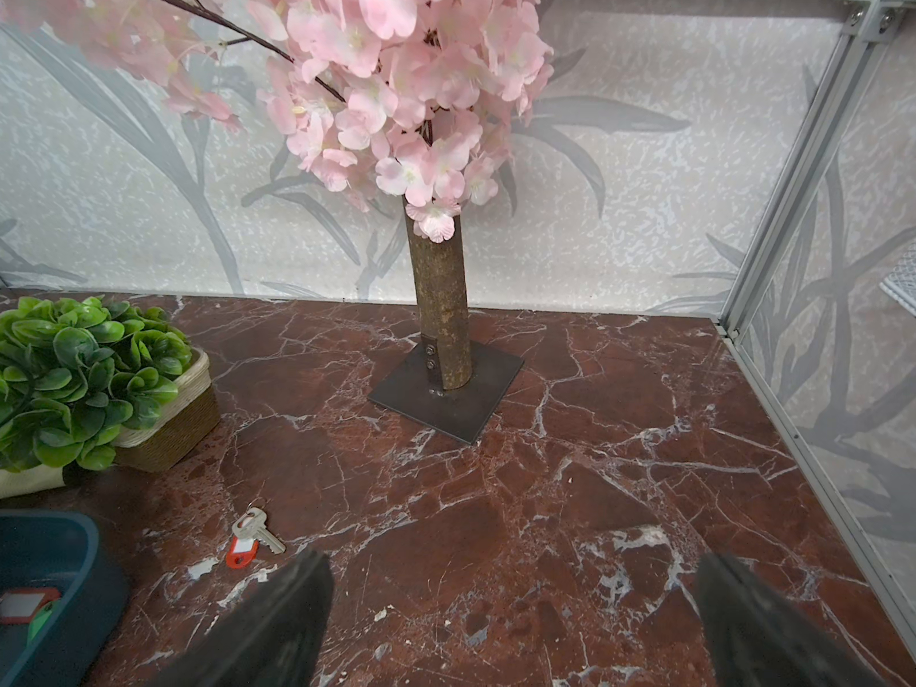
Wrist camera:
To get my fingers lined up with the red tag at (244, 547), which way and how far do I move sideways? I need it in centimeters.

23.1 cm to the left

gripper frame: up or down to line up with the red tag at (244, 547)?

down

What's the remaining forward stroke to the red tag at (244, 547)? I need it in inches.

6.3 in

